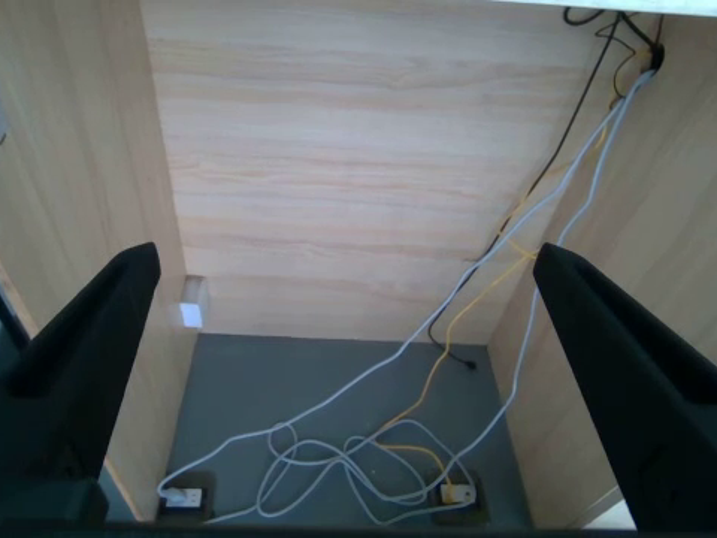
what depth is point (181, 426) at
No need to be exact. 1.06 meters
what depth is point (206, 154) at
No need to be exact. 0.88 meters
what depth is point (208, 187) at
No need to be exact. 0.93 meters
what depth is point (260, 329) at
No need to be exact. 1.22 meters
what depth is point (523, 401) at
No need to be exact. 1.11 meters
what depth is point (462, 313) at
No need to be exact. 1.22 meters
